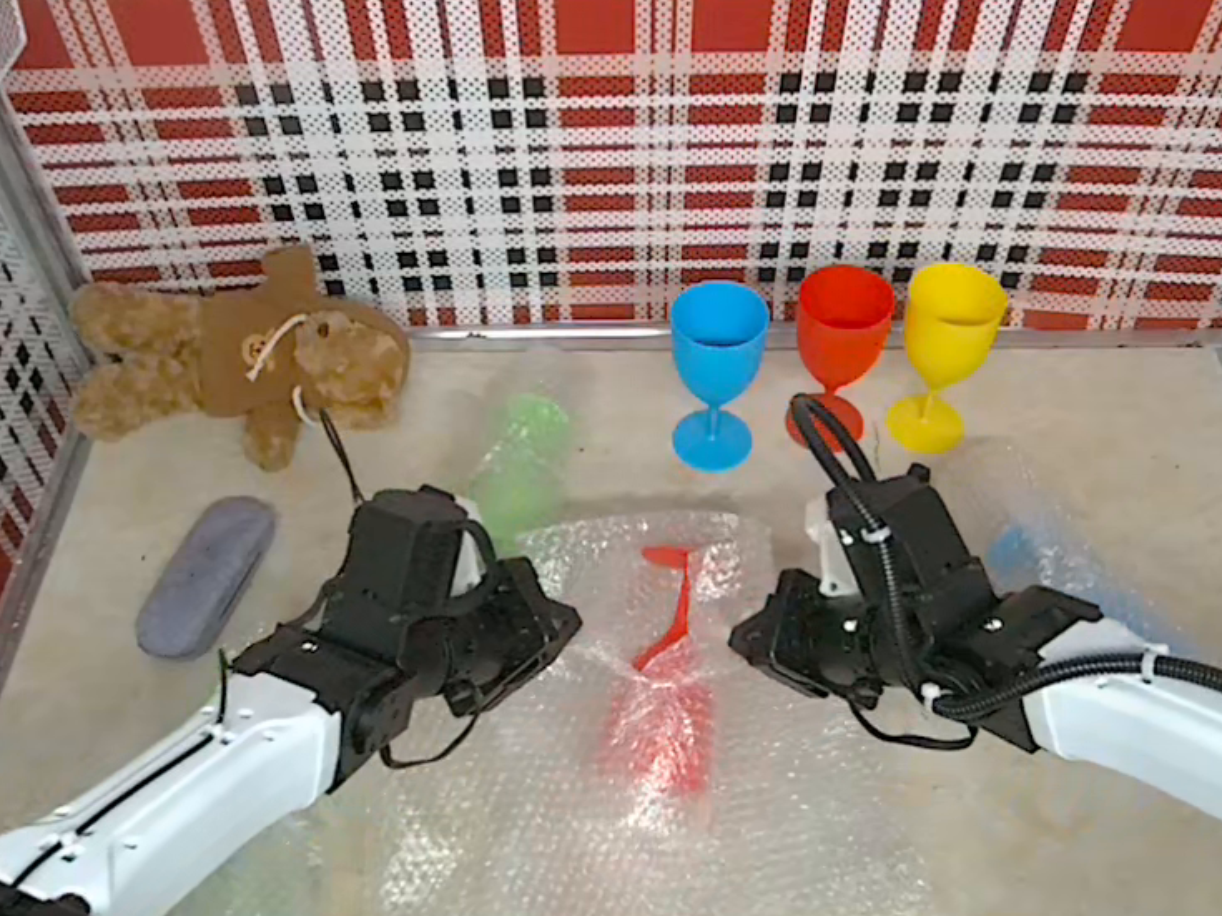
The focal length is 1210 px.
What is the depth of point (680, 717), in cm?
82.8
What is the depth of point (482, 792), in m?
0.883
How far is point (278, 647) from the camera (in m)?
0.648
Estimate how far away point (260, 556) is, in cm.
104.9
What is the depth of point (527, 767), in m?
0.898
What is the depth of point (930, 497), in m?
0.690
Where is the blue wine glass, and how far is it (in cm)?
(712, 439), 114.6 cm
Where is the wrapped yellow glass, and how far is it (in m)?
(946, 346), 1.053 m
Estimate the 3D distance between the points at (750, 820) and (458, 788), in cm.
21.6
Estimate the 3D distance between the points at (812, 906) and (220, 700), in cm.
46.5
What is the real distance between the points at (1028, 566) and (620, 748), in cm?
37.4
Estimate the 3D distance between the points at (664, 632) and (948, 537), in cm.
26.6
